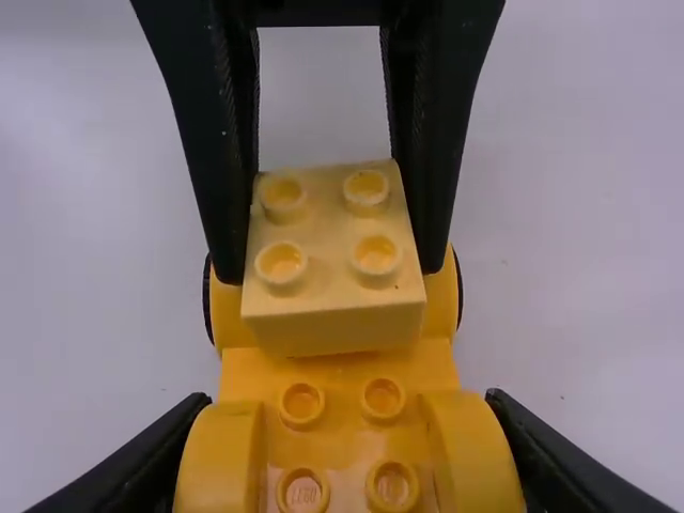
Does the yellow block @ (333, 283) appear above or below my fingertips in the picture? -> above
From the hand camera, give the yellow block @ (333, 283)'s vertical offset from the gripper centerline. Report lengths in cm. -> up: 3.5 centimetres
